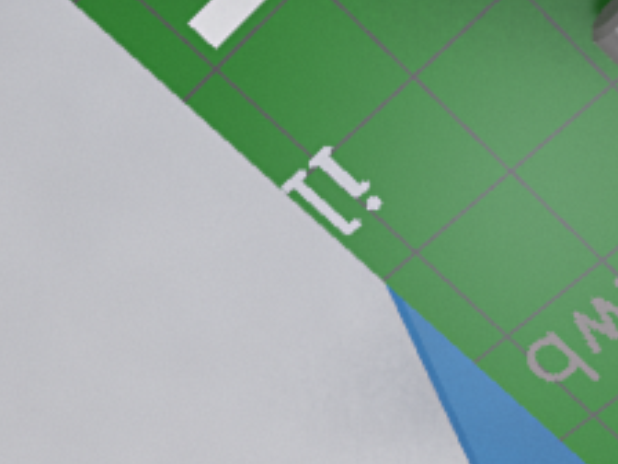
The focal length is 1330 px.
> If I'm looking through this camera, how far away is the point at (56, 64)?
Approximately 0.944 metres
> For this image, determine the depth of the point at (417, 377).
Approximately 1.008 metres
> Please report the distance between the lens and the point at (291, 401).
Approximately 1.039 metres
> How far would I have to move to get from the point at (147, 175) to the point at (417, 377) in a straight line?
Approximately 0.247 metres
> Depth reading at the point at (56, 377)?
Approximately 1.066 metres
> From this vantage point, how far off is the point at (147, 175)?
Approximately 0.971 metres
> camera to the point at (48, 274) distance pls
Approximately 1.024 metres
